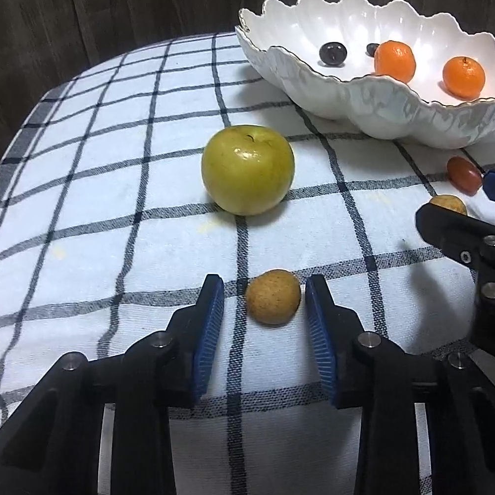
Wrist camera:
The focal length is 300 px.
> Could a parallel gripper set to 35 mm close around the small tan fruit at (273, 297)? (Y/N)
Y
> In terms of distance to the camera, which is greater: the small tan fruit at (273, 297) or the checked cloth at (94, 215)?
the checked cloth
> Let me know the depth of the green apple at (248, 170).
about 138 mm
